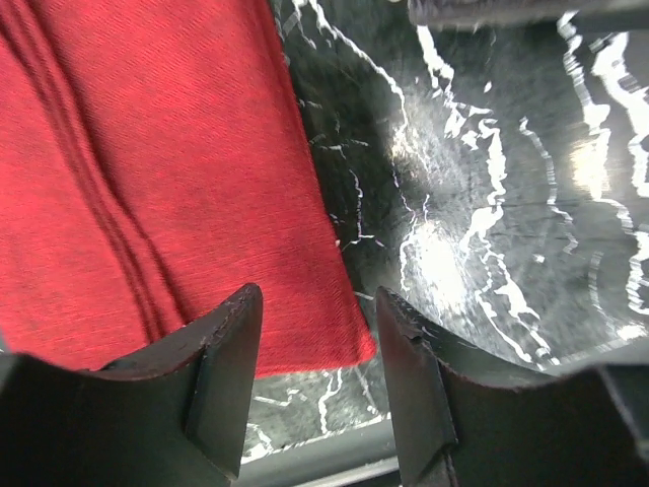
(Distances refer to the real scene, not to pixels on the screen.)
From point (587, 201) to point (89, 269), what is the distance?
0.701 ft

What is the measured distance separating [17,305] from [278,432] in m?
0.139

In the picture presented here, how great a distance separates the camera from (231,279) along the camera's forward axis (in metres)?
0.174

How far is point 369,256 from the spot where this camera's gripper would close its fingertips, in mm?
35

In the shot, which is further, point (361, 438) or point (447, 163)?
point (361, 438)

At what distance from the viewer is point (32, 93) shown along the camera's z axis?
15.1 centimetres

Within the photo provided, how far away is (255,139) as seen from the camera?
0.500ft

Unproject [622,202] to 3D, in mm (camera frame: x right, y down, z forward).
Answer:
(121, -18, 160)

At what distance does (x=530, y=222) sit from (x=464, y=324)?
0.173 feet

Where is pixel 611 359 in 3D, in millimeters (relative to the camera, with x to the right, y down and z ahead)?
(132, 52, 180)

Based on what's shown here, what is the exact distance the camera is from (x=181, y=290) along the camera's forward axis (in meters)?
0.175

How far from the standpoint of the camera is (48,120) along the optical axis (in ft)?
0.504

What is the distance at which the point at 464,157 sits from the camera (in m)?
0.159

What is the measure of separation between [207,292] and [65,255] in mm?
65

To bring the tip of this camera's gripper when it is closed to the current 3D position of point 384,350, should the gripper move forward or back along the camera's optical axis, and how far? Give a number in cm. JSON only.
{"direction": "back", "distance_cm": 2.2}

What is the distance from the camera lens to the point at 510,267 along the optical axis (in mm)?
171

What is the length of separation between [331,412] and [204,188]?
124 mm

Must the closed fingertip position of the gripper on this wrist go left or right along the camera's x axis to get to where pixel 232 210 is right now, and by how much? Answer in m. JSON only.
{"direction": "left", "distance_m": 0.037}

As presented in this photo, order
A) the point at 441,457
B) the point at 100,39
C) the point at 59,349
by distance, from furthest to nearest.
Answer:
the point at 59,349
the point at 100,39
the point at 441,457

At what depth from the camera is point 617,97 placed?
14.9cm

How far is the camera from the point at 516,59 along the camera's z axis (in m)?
0.147

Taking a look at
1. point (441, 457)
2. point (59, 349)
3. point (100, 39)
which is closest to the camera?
point (441, 457)

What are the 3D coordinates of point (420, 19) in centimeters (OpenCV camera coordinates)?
(2.0, -4.8, 8.2)

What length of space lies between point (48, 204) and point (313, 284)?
11.9cm

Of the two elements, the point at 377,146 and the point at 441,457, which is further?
the point at 377,146

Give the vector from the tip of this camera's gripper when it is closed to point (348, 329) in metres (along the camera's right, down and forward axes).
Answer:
(0.012, 0.017, 0.028)

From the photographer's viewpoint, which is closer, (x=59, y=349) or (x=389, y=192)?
(x=389, y=192)
